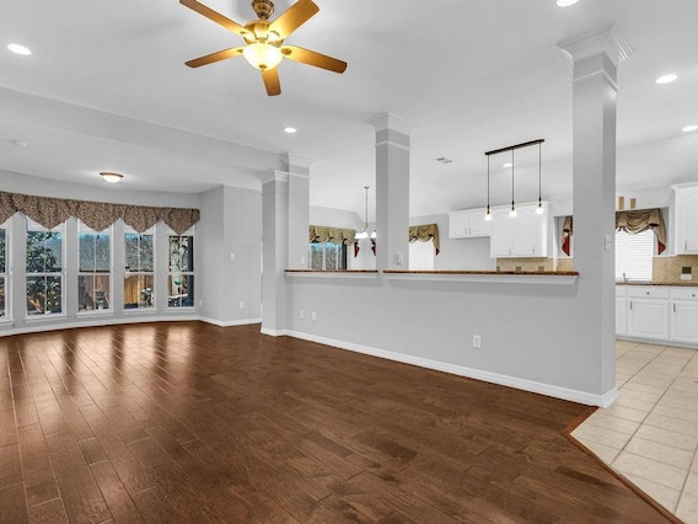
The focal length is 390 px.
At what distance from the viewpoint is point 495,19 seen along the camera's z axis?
9.25ft

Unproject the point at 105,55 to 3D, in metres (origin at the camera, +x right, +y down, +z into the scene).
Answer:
(-2.03, -1.71, 3.18)

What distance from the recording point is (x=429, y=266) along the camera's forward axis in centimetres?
961

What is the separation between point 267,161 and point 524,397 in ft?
15.2

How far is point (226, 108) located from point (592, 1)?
135 inches

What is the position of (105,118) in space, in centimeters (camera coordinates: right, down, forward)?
(-275, -161, 429)

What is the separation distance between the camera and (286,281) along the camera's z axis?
6142 mm

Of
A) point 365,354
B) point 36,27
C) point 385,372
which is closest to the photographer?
point 36,27

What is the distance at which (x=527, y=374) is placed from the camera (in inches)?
137

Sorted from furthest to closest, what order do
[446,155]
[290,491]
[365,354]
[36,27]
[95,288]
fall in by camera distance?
[95,288], [446,155], [365,354], [36,27], [290,491]

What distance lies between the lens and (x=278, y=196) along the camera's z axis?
6.12m

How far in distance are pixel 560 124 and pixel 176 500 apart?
212 inches

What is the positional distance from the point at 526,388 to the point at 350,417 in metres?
1.67

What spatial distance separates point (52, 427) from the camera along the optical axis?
8.62 ft

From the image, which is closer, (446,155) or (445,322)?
(445,322)

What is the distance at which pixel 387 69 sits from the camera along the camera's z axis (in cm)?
352

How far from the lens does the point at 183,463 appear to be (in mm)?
2164

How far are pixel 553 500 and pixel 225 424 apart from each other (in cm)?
201

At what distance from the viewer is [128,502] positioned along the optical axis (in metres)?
1.80

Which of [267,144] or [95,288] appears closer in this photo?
[267,144]

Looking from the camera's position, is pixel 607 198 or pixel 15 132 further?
pixel 15 132

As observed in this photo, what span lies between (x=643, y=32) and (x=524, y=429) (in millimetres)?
3063

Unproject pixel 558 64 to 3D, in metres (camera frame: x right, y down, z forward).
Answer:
(1.83, -1.73, 3.45)
